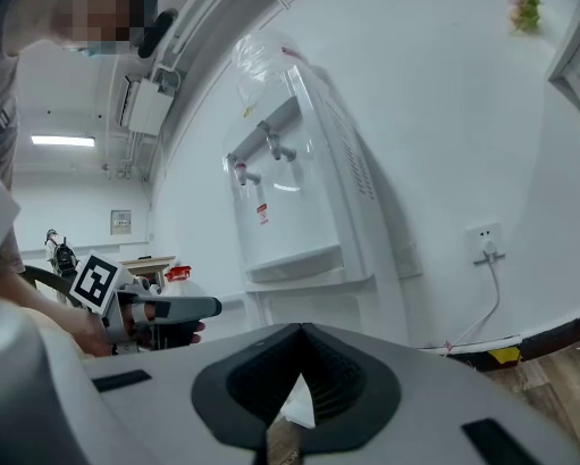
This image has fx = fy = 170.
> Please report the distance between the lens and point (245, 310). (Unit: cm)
approximately 40.9 centimeters
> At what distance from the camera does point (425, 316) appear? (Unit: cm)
approximately 35.5 centimeters
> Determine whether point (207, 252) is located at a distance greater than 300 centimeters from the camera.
no
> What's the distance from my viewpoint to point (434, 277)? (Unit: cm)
approximately 34.8 centimeters
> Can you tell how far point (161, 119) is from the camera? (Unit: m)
approximately 2.186 meters
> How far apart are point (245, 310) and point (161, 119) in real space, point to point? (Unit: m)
approximately 3.352 meters
